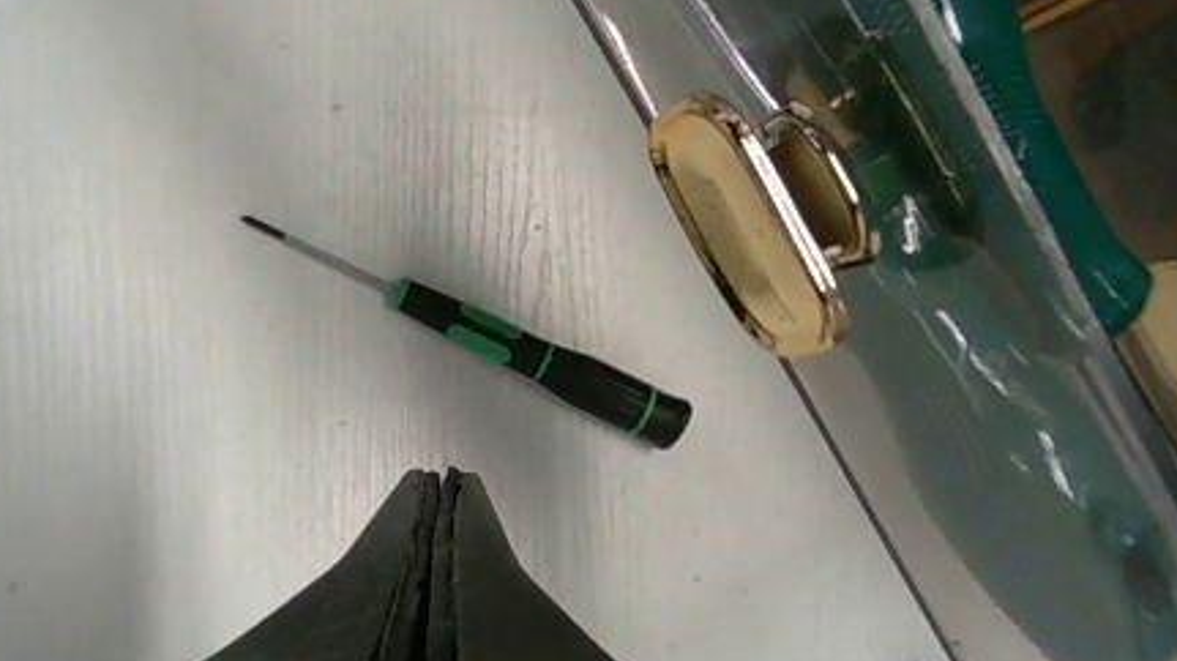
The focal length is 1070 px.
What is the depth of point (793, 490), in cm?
35.4
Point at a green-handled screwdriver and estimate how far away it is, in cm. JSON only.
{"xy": [604, 391], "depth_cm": 32.7}
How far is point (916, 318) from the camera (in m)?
0.17
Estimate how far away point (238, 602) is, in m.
0.31
